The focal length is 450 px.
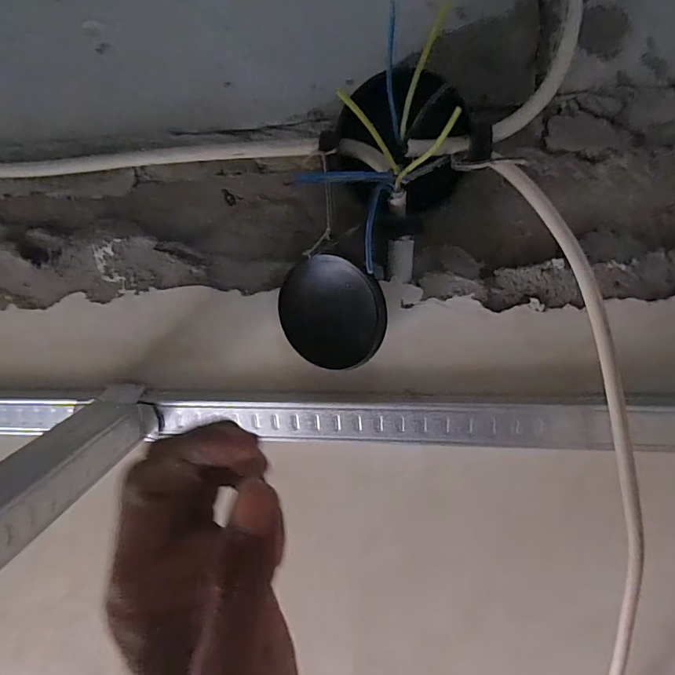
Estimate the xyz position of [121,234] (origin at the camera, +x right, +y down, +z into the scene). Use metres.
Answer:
(-0.164, -0.078, 0.344)

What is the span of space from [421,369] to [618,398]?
12.3 centimetres

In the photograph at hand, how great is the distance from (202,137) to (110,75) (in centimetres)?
7.9

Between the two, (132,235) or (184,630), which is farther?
(132,235)

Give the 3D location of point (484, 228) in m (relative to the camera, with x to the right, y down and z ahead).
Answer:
(0.103, -0.077, 0.318)

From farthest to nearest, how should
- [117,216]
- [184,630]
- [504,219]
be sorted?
[117,216] > [504,219] > [184,630]

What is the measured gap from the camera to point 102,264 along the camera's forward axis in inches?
13.82

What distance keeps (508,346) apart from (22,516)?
12.44 inches

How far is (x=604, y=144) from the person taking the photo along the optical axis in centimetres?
29.1

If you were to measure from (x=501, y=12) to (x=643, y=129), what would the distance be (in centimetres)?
11.6

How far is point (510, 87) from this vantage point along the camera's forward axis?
274 millimetres

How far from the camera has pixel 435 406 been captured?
12.74 inches

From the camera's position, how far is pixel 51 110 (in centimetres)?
34.4

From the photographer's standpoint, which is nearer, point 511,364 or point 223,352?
point 511,364

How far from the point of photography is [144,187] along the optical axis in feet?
1.11

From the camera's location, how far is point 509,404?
31.6cm

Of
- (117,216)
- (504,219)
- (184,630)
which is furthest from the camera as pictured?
(117,216)

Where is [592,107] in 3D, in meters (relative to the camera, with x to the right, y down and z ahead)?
(0.161, -0.145, 0.286)

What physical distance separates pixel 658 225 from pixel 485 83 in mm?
146

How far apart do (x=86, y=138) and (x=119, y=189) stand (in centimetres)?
4.7

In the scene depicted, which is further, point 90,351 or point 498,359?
point 90,351

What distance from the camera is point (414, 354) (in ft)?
1.08

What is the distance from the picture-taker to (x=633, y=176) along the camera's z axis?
0.965 ft
